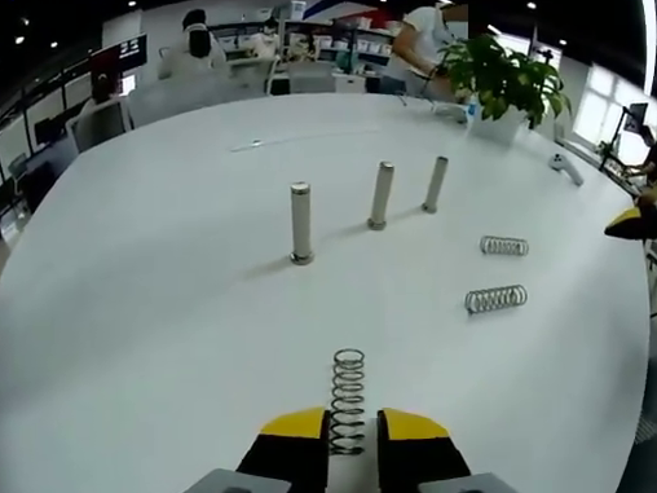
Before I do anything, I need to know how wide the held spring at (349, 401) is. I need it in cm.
1.6 centimeters
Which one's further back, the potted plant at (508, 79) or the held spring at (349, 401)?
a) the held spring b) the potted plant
b
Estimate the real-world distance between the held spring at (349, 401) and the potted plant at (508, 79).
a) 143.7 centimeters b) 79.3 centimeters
b
